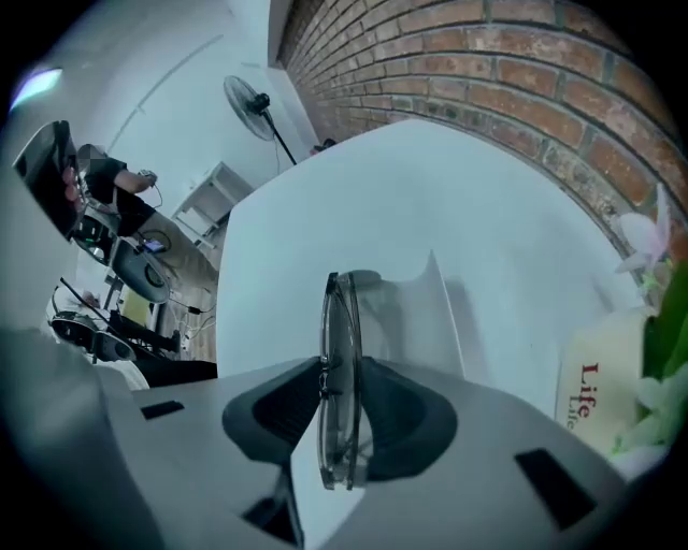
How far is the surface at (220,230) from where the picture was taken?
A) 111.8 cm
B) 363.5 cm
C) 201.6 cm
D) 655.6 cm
C
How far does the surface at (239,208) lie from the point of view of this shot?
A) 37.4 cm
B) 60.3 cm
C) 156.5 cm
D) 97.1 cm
A
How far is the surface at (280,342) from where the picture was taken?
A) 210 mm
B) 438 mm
A
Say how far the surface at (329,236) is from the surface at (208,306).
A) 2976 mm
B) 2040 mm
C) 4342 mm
B
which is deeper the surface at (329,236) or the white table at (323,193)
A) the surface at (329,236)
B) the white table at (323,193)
B
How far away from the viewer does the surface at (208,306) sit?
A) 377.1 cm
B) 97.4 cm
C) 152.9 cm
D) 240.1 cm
C
